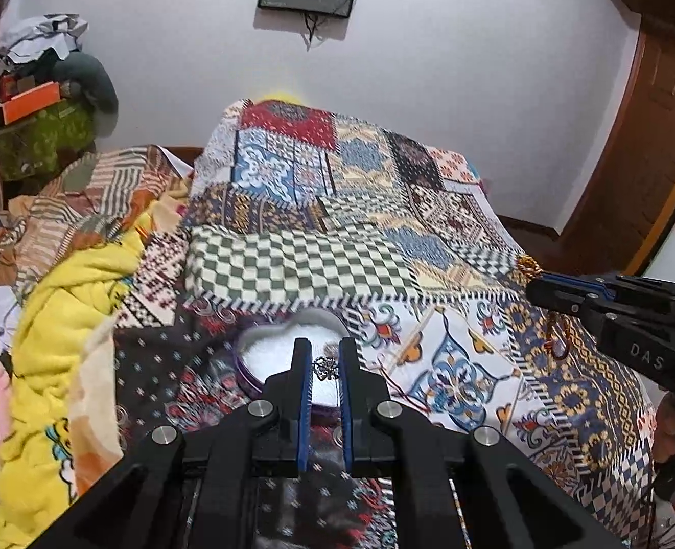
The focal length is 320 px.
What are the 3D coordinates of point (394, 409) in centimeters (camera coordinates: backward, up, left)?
(-7.8, -3.6, -1.6)

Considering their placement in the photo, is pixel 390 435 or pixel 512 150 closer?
pixel 390 435

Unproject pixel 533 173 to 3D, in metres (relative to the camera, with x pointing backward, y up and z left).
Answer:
(-1.709, 0.661, -1.300)

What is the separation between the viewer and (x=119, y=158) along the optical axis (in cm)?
77.0

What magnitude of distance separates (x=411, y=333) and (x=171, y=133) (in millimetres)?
1567

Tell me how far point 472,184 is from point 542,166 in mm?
1395

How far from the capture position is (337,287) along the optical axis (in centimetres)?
32.5

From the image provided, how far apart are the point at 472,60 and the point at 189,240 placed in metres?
1.60

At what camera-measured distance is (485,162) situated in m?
1.65

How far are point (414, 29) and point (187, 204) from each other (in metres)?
1.32

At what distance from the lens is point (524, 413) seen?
10.36 inches

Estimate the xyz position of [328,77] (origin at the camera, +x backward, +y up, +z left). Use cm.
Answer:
(-125.6, 91.1, 3.4)

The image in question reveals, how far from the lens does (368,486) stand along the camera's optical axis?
0.20 meters

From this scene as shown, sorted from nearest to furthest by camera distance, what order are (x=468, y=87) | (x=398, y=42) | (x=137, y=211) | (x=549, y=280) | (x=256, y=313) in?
(x=549, y=280), (x=256, y=313), (x=137, y=211), (x=398, y=42), (x=468, y=87)

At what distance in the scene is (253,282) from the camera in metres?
0.32

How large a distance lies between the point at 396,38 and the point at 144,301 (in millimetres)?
1485

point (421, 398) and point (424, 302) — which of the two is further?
point (424, 302)

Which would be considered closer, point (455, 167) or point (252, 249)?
point (252, 249)

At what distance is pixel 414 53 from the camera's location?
1188 millimetres

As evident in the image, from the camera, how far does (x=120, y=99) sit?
1108 mm

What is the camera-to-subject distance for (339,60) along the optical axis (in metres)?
1.20

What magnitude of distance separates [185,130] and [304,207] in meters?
1.19

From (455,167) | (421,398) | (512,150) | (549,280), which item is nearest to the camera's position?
(549,280)
